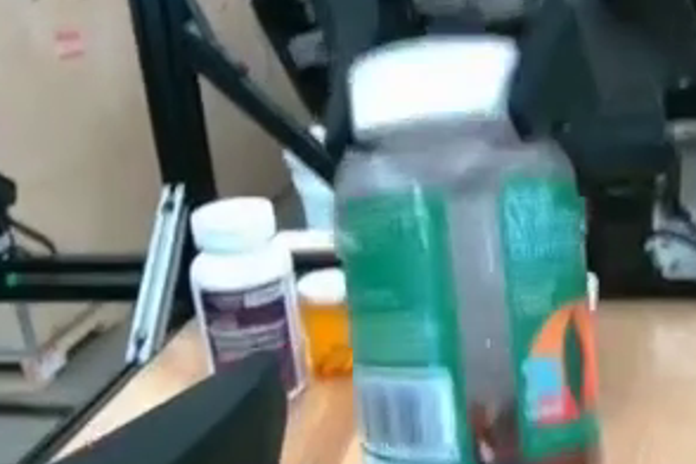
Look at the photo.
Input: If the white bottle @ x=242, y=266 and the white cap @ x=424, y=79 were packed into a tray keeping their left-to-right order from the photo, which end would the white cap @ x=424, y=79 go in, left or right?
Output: right
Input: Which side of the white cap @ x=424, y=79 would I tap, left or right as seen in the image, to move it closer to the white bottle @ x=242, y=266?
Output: right
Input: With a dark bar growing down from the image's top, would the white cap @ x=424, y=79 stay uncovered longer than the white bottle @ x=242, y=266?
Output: no
